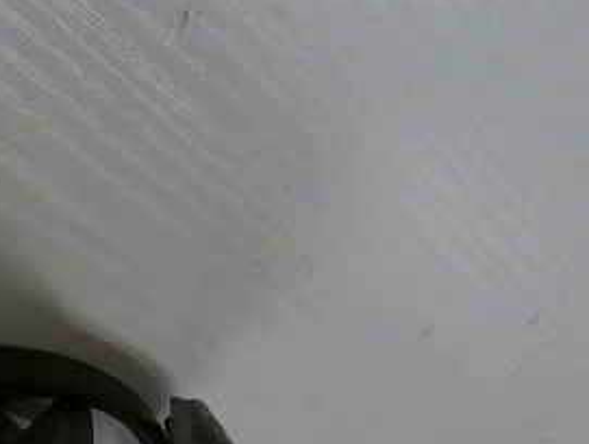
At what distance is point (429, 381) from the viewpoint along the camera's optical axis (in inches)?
6.87

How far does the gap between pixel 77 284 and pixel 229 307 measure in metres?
0.027

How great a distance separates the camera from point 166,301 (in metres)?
0.137

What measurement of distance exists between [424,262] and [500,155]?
2.2 centimetres

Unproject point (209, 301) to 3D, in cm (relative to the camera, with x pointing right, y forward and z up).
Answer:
(-1.4, 14.0, -1.3)

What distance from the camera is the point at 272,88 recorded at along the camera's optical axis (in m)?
0.125

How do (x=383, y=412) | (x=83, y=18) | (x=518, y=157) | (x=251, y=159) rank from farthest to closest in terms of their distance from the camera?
1. (x=383, y=412)
2. (x=518, y=157)
3. (x=251, y=159)
4. (x=83, y=18)

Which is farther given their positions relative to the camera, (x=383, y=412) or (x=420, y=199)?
(x=383, y=412)

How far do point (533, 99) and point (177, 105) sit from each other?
0.060 m

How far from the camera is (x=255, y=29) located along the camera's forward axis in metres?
0.119

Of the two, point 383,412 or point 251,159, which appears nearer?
point 251,159

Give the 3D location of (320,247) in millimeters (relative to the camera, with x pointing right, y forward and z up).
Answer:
(4, 144, -4)

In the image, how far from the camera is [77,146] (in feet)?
0.383

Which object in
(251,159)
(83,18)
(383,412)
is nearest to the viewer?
(83,18)

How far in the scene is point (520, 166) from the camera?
153 millimetres

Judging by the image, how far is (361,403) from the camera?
0.170 metres

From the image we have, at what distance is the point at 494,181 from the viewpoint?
0.152 metres

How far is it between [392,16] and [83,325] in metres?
0.065

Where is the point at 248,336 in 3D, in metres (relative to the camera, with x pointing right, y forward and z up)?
(-0.008, 0.148, -0.020)

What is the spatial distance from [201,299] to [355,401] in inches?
1.81

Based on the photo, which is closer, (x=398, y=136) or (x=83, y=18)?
(x=83, y=18)

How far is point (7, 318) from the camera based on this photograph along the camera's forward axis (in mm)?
126
